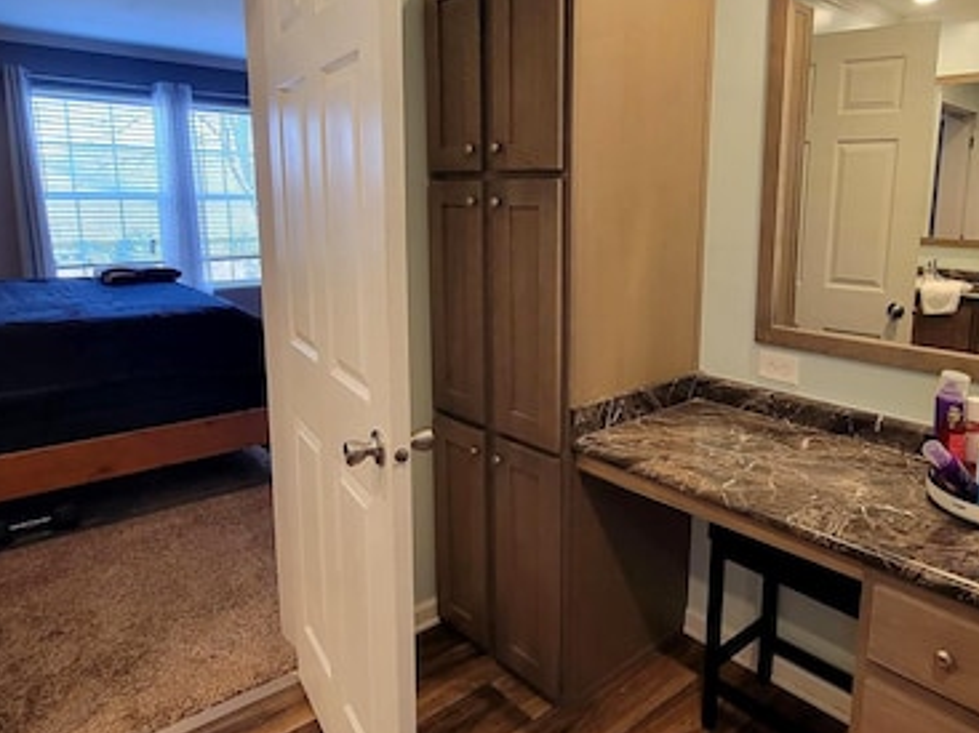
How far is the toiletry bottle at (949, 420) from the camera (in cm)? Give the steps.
Endpoints: (957, 370), (951, 454)
True size: about 17.6 cm
Size in pixels = sqrt((957 - 951)^2 + (454 - 370)^2) = 84 px
Focal length: about 700 px
Distance = focal length * true size / size in pixels = 700 * 17.6 / 84 = 146.7 cm
